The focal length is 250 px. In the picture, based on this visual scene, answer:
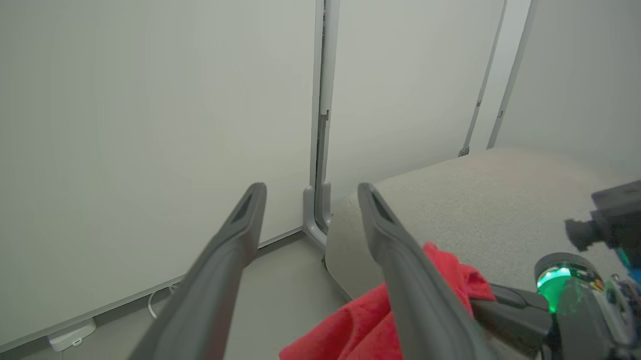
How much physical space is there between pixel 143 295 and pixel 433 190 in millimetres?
803

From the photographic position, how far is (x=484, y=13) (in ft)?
3.48

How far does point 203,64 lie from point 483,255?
0.66 metres

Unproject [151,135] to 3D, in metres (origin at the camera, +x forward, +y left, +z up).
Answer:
(0.523, 0.363, 0.077)

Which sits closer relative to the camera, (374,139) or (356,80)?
(356,80)

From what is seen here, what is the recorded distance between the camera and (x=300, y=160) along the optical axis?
79.2cm

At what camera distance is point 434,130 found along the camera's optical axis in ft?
3.92

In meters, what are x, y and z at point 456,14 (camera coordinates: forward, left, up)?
(0.957, -0.549, 0.630)

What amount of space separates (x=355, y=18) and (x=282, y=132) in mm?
396

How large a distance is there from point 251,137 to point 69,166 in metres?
0.37

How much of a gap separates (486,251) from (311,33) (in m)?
0.65

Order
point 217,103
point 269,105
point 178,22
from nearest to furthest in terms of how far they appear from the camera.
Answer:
point 178,22 → point 217,103 → point 269,105

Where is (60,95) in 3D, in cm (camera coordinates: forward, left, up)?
(41.3, 46.1, 13.5)

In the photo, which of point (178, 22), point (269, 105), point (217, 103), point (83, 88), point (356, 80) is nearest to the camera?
point (83, 88)

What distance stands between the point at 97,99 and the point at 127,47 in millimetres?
114

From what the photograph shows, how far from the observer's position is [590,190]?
2.032 ft

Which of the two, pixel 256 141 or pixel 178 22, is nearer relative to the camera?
pixel 178 22

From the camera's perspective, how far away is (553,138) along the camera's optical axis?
107.5cm

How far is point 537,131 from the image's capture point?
112.9 centimetres

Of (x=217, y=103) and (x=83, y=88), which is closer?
(x=83, y=88)

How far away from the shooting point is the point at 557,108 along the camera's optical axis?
3.416ft

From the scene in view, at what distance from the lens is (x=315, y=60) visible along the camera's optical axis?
2.294 feet

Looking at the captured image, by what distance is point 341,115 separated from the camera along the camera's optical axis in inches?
32.45
